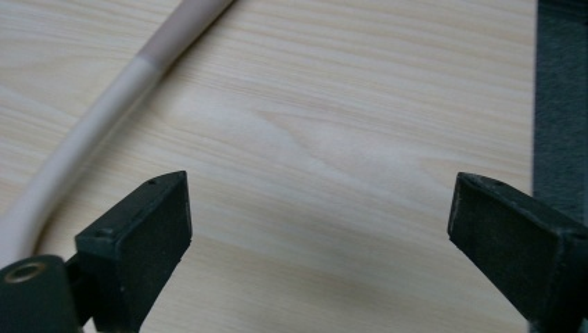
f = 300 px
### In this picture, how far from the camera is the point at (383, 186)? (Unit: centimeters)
roughly 15.1 centimeters

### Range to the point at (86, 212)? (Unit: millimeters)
roughly 148 millimeters

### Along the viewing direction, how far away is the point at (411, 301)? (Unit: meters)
roughly 0.134 meters

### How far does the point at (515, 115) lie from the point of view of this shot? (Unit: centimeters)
roughly 16.4 centimeters

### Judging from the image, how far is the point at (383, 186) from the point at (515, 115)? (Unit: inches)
roughly 3.4 inches

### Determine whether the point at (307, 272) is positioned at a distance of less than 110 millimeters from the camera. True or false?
false

